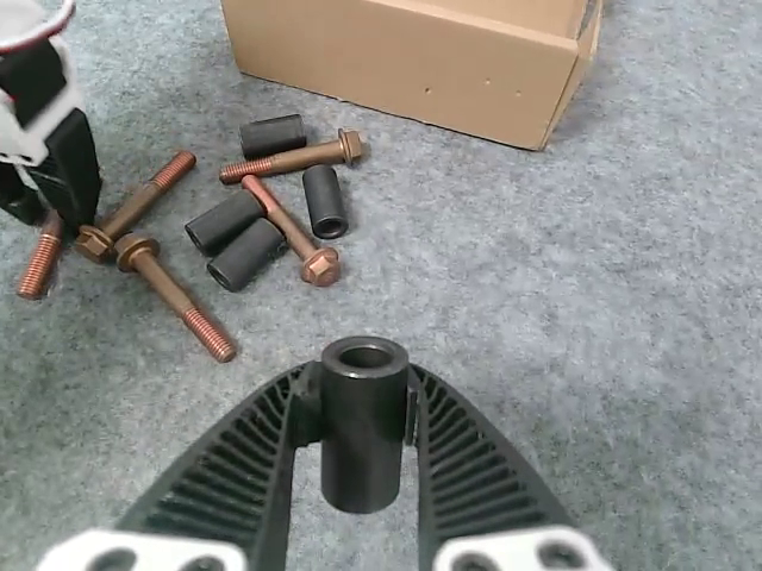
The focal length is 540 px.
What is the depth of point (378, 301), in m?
0.25
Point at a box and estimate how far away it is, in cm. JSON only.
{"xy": [405, 54], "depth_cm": 26.5}
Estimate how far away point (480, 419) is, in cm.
10.6
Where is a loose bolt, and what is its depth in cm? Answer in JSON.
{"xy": [180, 296], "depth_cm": 23.9}
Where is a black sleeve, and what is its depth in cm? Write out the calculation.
Location: (363, 445)
Edge pixels: (365, 337), (365, 513)
Size in the image = 513 - 337 = 176 px
Physical size: about 4.2 cm
Distance = focal length * physical size / size in the image = 540 * 4.2 / 176 = 12.9 cm
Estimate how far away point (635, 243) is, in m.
0.28
